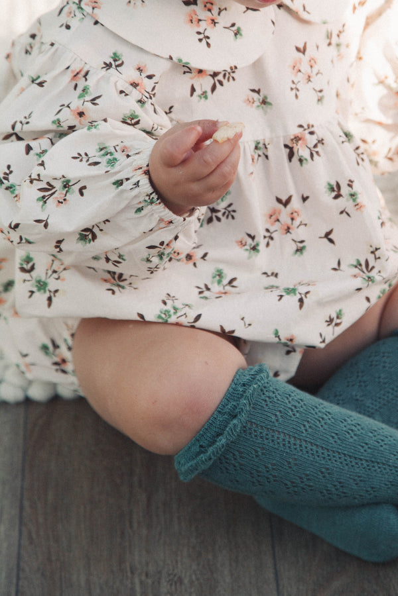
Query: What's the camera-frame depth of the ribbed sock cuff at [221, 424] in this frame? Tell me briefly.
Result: 20.5 in or so.
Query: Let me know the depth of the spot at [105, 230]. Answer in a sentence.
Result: The depth is 20.2 in.
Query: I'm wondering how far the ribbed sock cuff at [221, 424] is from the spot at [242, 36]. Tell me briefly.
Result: Close to 9.5 in.
